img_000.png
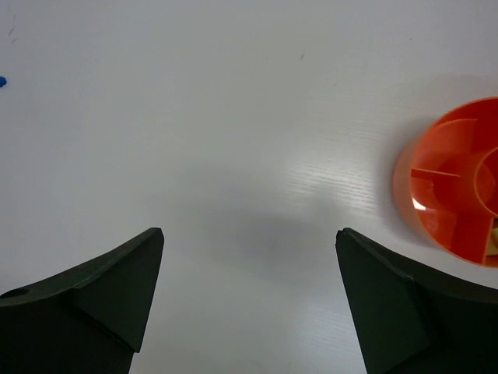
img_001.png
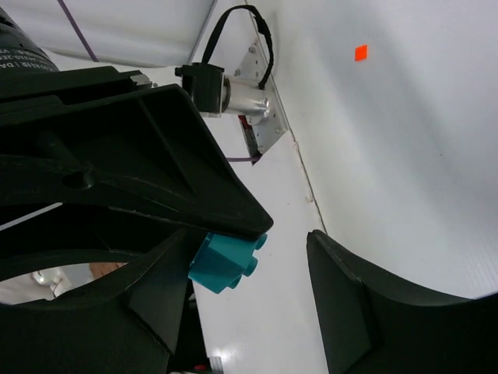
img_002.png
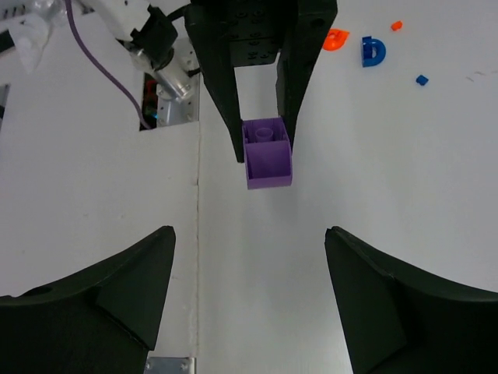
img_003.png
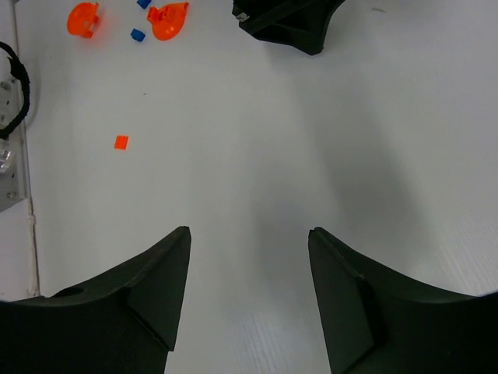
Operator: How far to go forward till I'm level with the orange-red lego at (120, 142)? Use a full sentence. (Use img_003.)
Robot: The gripper's remaining advance to be level with the orange-red lego at (120, 142) is 7.9 inches.
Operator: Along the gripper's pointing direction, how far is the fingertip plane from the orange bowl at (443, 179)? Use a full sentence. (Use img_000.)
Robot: Looking down the gripper's axis, the fingertips are behind the orange bowl at (443, 179) by 4.8 inches.
